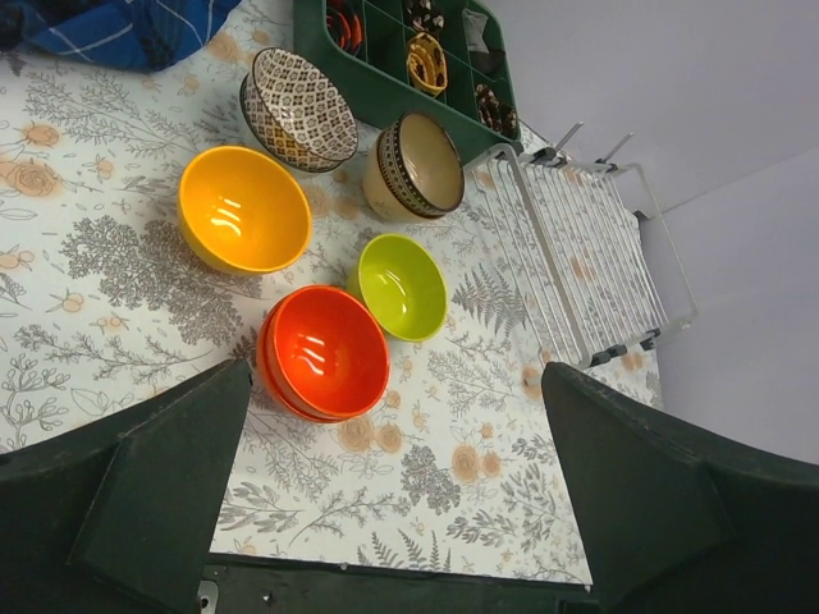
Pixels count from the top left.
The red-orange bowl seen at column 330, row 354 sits 12.0 inches from the gripper's fingertips.
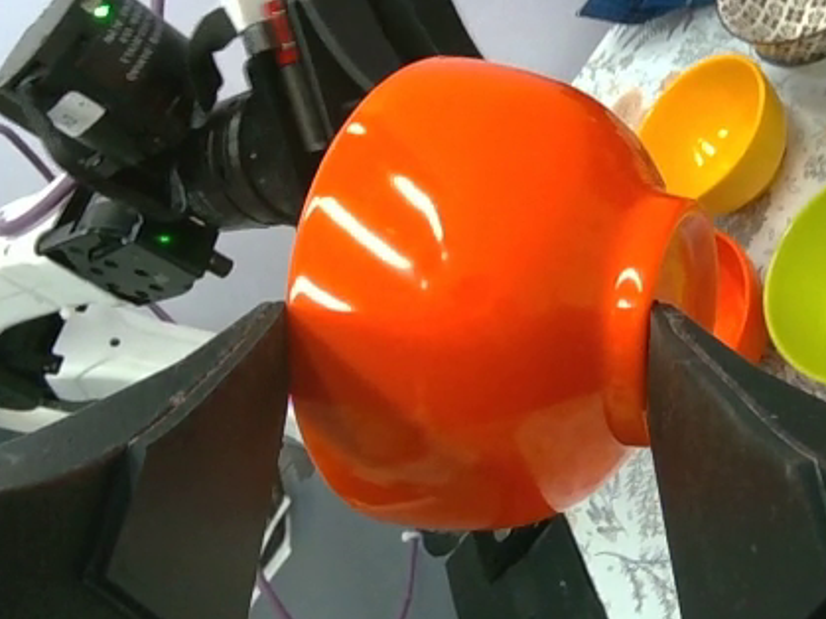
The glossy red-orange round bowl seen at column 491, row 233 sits 1.0 inches from the gripper's fingertips.
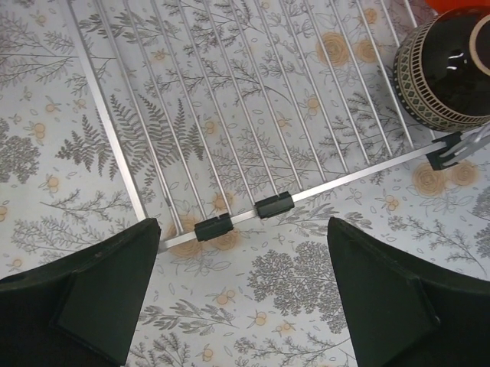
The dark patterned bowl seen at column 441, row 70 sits 8.8 inches from the gripper's fingertips.
